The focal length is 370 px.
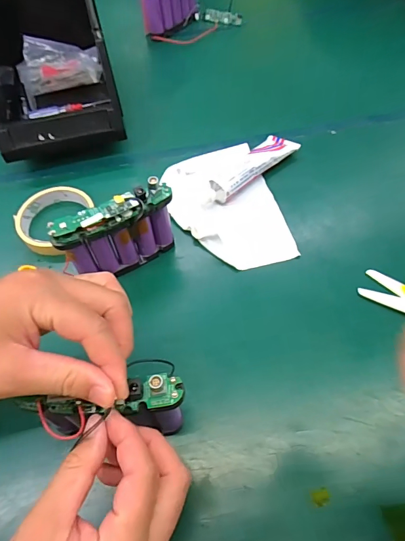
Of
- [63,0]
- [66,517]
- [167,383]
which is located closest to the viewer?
[66,517]

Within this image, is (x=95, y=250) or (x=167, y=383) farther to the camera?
(x=95, y=250)

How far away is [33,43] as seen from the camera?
513 millimetres

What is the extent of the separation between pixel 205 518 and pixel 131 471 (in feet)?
0.373

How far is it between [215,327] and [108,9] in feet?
1.950

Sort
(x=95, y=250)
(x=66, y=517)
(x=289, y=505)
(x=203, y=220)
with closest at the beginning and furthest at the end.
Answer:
1. (x=66, y=517)
2. (x=289, y=505)
3. (x=95, y=250)
4. (x=203, y=220)

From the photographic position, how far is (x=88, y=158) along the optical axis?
0.504 m

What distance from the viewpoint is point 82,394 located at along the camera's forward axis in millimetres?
224

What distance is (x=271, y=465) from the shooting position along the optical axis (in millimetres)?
305

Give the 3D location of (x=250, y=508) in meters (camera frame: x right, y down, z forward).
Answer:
(0.037, 0.184, 0.290)

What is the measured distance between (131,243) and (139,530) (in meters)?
0.250

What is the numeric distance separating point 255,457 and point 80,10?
685 mm

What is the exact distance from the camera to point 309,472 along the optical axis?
11.85 inches

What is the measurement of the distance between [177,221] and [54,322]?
24.1 centimetres

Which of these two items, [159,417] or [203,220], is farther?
[203,220]

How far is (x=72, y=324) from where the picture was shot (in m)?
0.220

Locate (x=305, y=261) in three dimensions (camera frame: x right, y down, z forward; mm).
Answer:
(111, -10, 402)

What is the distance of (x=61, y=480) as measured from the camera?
21.4 cm

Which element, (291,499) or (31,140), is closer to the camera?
(291,499)

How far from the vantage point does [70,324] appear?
0.219 m

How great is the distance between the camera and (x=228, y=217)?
44.0 centimetres

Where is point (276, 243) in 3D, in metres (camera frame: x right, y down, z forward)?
(0.083, -0.030, 0.417)

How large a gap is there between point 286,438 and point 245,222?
0.233 metres
